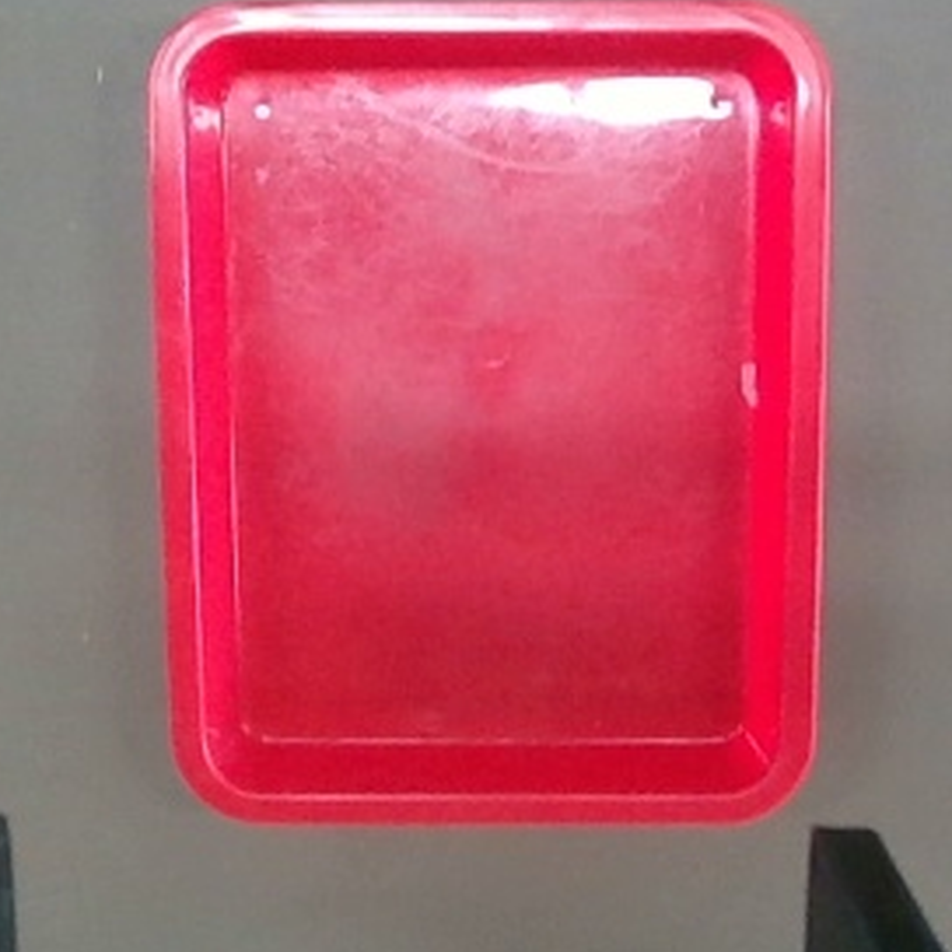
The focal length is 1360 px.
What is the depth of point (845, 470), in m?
0.57
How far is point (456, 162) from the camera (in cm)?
55.9
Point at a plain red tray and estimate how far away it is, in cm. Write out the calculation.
Pixel: (491, 253)
Opposite edges: (490, 5), (490, 820)
Size in pixels = 820 - 5 = 815 px
Physical size ≈ 33.2 cm
Depth = focal length · physical size / size in pixels = 1360 · 33.2 / 815 = 55.4 cm
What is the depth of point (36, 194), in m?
0.56
